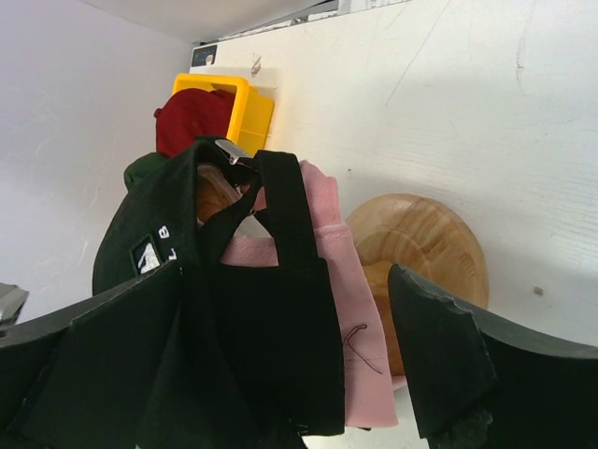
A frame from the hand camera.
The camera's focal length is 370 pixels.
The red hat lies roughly 445 millimetres from the fingertips.
